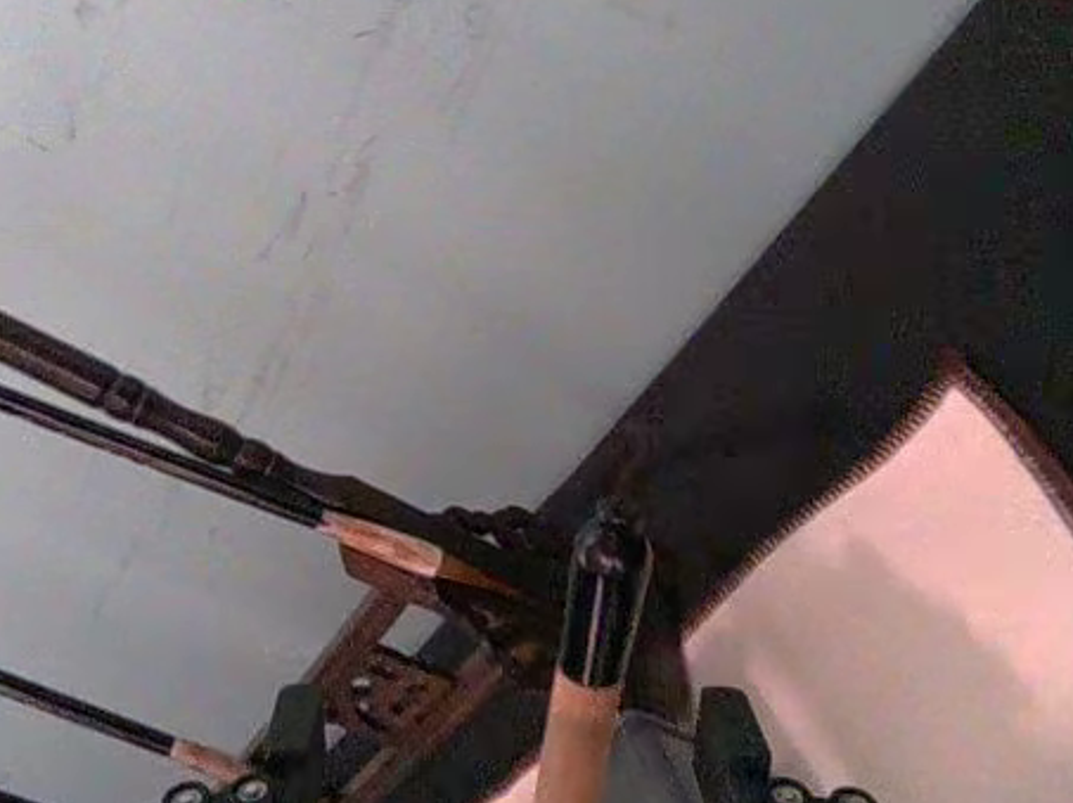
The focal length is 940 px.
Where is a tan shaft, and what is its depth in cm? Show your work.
Location: (581, 714)
Endpoints: (539, 786), (602, 797)
Size in the image = √((602 - 539)² + (797 - 786)²) = 64 px
Real size ≈ 1.3 cm
Distance = focal length · real size / size in the image = 940 · 1.3 / 64 = 19.1 cm
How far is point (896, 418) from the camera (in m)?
0.281
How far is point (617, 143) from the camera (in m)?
0.381
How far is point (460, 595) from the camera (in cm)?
28.5
